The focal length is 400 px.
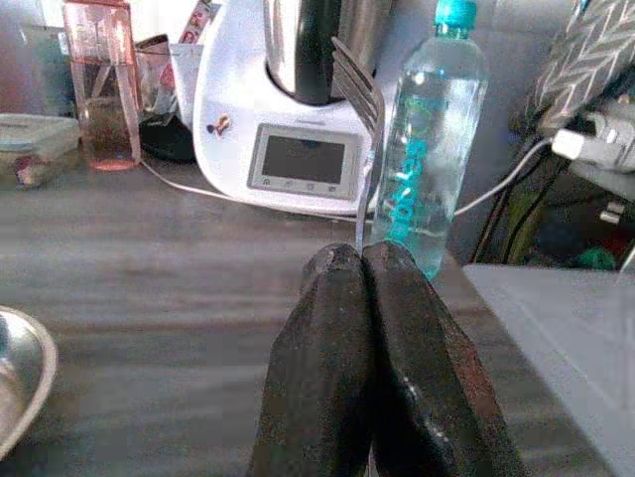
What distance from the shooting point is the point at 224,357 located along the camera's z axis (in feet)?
0.820

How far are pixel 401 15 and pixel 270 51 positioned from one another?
0.570ft

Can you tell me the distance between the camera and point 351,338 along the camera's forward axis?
0.062 meters

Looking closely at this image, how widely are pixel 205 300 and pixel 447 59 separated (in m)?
0.252

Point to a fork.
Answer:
[359, 89]

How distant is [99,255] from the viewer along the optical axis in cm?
34.2

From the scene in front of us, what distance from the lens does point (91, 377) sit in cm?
22.3

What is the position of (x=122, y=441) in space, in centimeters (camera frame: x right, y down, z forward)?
(-9.5, 10.1, 19.1)

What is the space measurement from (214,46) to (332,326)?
1.695ft

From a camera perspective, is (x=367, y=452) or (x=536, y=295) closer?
(x=367, y=452)

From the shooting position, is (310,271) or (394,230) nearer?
(310,271)

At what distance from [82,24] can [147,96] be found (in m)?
0.129

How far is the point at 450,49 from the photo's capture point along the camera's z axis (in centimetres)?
28.8

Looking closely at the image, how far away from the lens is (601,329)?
32.6cm

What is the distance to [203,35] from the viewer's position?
1.912 ft

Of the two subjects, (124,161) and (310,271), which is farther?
(124,161)

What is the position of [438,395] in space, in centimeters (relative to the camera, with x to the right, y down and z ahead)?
(1.7, 2.3, 5.6)

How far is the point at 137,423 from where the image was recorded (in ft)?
0.659
